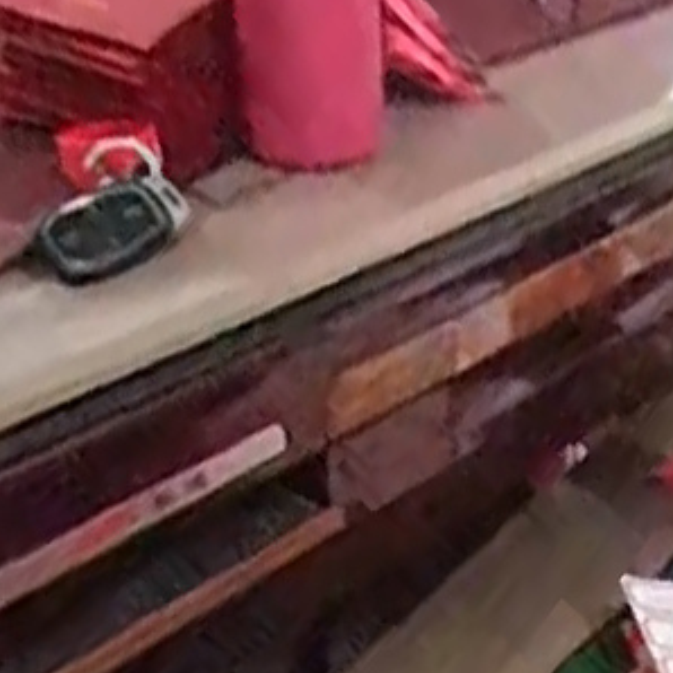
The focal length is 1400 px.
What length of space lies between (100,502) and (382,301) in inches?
6.15

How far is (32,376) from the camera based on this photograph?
509 mm

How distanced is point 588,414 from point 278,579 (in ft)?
0.78

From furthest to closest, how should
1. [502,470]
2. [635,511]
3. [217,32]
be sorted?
[635,511] → [502,470] → [217,32]

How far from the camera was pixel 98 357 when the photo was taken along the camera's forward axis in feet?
1.72

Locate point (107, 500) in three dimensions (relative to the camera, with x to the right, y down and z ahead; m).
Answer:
(-0.084, 0.061, 0.524)

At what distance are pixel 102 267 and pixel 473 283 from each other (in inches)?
6.98

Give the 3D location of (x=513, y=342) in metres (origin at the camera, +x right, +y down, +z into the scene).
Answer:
(0.085, 0.003, 0.667)

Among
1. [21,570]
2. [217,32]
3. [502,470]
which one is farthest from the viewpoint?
[502,470]

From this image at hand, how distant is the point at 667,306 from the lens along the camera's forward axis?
2.535ft

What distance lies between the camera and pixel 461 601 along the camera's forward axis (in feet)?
2.62

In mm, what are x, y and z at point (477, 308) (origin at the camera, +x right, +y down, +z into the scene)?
(66, -13, 653)

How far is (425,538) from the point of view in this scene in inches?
27.02

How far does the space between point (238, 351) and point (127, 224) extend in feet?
0.23

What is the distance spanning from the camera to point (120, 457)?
523 mm

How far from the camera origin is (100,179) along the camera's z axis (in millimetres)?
585

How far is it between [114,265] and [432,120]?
21.8 cm

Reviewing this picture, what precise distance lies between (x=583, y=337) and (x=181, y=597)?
0.27 m

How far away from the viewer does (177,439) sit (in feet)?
1.77

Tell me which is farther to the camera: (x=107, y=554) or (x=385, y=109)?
(x=385, y=109)

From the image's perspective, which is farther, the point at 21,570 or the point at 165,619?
the point at 165,619

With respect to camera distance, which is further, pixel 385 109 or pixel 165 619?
pixel 385 109

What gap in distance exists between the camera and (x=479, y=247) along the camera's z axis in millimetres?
656
